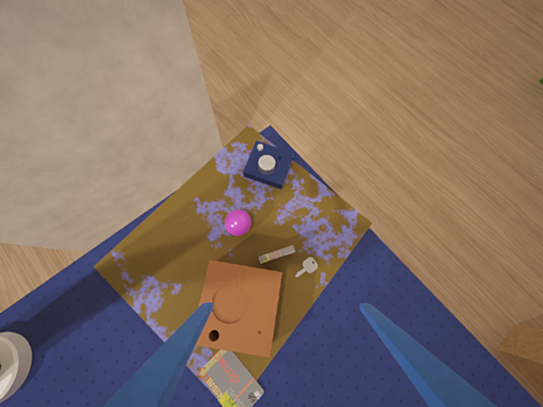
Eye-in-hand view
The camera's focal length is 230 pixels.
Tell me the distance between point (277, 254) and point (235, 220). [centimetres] 8
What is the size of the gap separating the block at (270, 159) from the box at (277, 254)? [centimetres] 11
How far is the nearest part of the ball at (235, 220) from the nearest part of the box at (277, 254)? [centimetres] 4
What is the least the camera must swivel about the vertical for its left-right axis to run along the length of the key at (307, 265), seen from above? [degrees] 35
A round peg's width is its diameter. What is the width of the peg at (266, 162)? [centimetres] 3
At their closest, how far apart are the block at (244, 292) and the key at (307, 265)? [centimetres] 3
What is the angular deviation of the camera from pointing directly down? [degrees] 17
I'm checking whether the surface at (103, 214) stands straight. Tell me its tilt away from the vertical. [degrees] 0
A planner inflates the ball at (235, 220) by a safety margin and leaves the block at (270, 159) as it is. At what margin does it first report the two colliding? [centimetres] 7
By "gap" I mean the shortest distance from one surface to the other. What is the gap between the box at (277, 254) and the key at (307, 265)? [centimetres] 2
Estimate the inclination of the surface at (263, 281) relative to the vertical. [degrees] 90
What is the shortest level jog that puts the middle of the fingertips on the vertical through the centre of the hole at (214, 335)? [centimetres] 10
